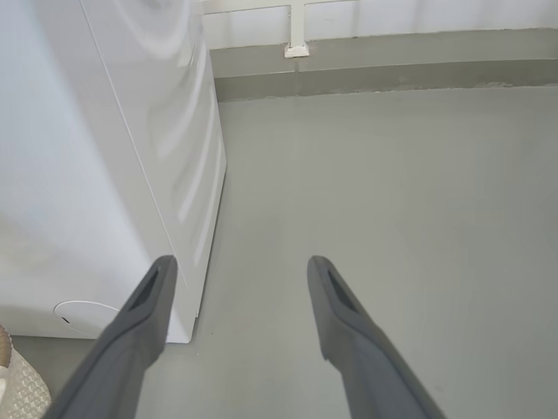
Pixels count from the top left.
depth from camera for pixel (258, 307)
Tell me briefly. The camera is 18.3 inches from pixel (258, 307).
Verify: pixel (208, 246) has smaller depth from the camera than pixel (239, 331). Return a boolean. false
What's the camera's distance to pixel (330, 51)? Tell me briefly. 36.8 inches.
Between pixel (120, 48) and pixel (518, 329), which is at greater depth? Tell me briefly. Pixel (518, 329) is further away.
